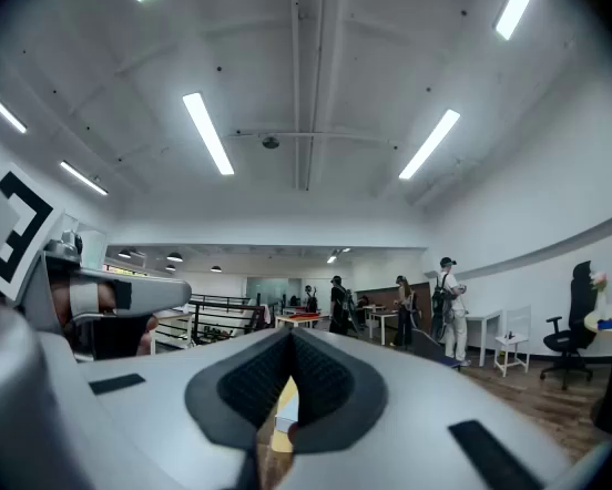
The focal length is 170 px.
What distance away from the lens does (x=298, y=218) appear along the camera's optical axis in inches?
135.96

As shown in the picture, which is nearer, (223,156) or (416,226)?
(223,156)

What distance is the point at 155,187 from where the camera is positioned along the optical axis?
11.448ft

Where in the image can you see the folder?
(285, 418)

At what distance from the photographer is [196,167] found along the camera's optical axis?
305.9cm

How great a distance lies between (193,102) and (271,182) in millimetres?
2534

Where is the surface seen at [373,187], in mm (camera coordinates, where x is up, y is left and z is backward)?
(1332, -1582, -3698)

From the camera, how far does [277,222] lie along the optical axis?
3395 mm

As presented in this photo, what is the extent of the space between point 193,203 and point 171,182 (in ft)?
3.272

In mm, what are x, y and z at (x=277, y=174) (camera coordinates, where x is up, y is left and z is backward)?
(1534, 602, -3437)

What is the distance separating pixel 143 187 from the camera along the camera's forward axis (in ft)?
11.106

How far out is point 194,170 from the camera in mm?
3121

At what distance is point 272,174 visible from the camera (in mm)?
3441

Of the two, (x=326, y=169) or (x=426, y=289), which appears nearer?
(x=326, y=169)

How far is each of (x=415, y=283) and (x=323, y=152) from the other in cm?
418.6

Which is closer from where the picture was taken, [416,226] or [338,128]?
[338,128]

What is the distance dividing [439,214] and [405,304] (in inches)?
85.83

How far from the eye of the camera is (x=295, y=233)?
10.993ft
